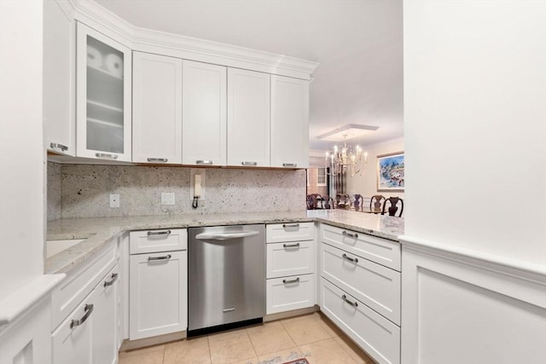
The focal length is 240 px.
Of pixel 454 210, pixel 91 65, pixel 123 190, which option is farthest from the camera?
pixel 123 190

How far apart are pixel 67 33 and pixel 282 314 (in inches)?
102

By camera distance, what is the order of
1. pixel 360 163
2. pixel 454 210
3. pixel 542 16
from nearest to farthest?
1. pixel 542 16
2. pixel 454 210
3. pixel 360 163

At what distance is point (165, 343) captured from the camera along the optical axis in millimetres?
1778

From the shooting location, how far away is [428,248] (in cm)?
112

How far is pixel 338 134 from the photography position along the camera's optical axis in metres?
5.40

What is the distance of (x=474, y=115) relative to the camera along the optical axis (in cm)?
95

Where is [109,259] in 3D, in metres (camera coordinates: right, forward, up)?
(-0.91, 1.34, -0.43)

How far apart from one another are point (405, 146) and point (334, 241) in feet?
3.10

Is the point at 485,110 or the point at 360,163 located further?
the point at 360,163

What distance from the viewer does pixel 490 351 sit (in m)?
0.91

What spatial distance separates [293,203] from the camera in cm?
271

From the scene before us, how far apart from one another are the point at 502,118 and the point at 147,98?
2.22 m

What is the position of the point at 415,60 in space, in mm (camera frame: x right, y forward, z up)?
(714, 1202, 613)

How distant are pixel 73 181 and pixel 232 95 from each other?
1.55m

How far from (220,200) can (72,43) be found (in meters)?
1.59

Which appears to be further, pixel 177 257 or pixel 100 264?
pixel 177 257

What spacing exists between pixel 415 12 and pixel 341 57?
1205mm

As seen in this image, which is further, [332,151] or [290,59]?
[332,151]

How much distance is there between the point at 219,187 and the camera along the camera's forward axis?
2426 millimetres

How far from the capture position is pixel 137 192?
2.18 m

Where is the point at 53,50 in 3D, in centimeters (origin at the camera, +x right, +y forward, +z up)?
(-121, 132, 73)

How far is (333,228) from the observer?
1.92 meters
